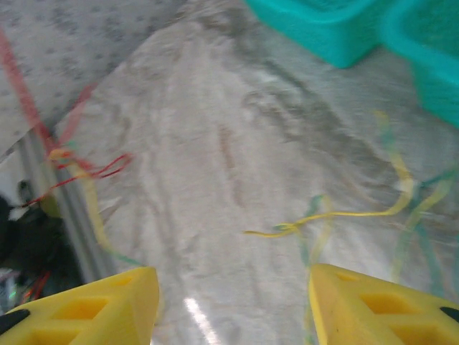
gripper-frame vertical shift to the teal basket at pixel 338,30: 8.1 centimetres up
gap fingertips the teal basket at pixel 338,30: 25.2 centimetres
